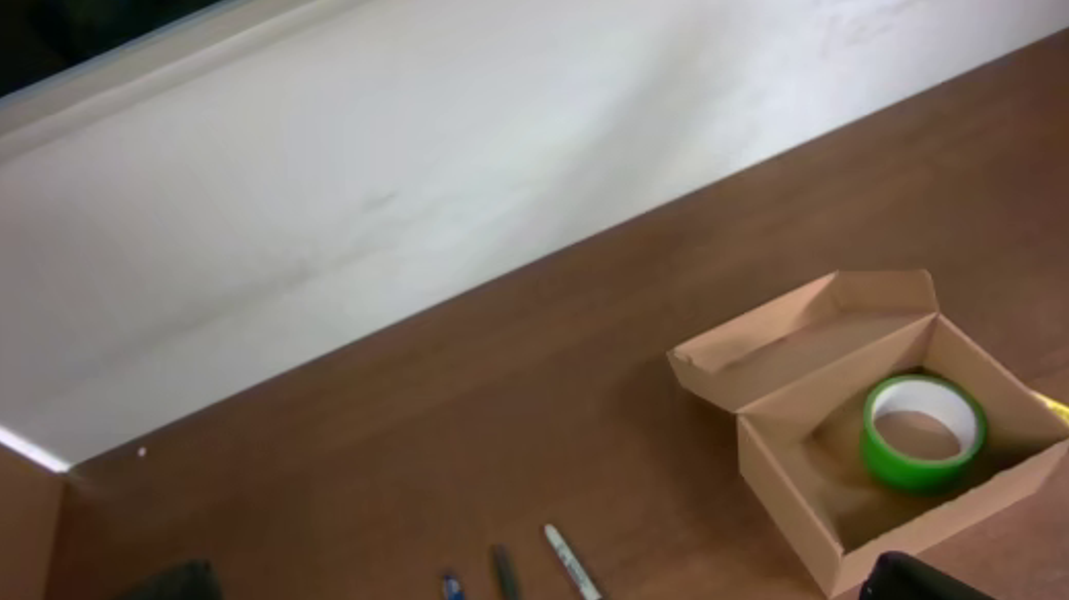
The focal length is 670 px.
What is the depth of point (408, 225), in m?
0.750
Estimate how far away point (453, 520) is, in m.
0.658
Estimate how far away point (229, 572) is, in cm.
68.5
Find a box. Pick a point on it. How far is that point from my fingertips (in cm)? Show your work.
Where the fingertips would meet: pixel (541, 590), depth ≈ 9.5 cm
Box: pixel (786, 366), depth ≈ 58.2 cm
Forward = object depth − fingertip depth = 58.2 − 9.5 = 48.7 cm
Right of the fingertips ≈ 20.9 cm
Down from the fingertips ≈ -2.3 cm
Straight-line distance = √(forward² + right² + down²) = √(48.7² + 20.9² + (-2.3)²) = 53.0 cm
